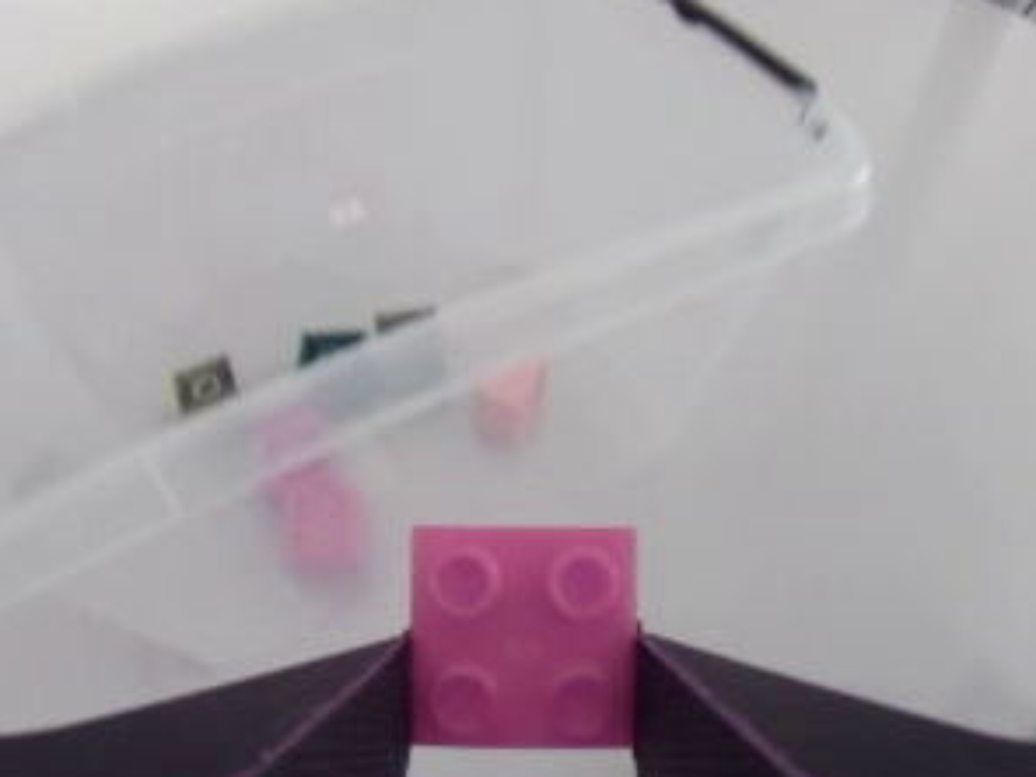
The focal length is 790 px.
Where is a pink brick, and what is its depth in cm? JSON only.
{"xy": [523, 617], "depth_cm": 10.4}
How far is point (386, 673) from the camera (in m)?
0.089
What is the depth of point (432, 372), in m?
0.170
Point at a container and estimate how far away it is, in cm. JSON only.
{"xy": [99, 260], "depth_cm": 28.3}
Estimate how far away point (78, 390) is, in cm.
30.8
